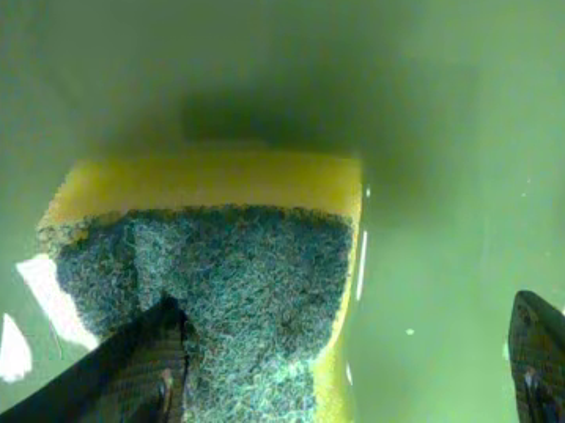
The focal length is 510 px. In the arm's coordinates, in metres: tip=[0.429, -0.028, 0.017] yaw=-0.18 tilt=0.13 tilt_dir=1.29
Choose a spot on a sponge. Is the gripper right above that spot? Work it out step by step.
Sponge: pixel (217, 252)
Where the gripper would land: (347, 321)
Gap right in the image ≈ -0.022 m
Gap up in the image ≈ 0.017 m
Image right, in the arm's axes = (cos(yaw), sin(yaw)) = (cos(-0.18), sin(-0.18)) = (0.984, -0.179)
Image up, in the arm's axes = (-sin(yaw), cos(yaw)) = (0.179, 0.984)
Move = gap right * image right + gap up * image up = -0.022 * (0.984, -0.179) + 0.017 * (0.179, 0.984) = (-0.019, 0.021) m
Goal = tip + move = (0.429, -0.028) + (-0.019, 0.021) = (0.410, -0.007) m
Length of the move = sqrt((-0.019)^2 + 0.021^2) = 0.028 m
Lined up (within 0.02 m)? 0.028 >= 0.02, so no
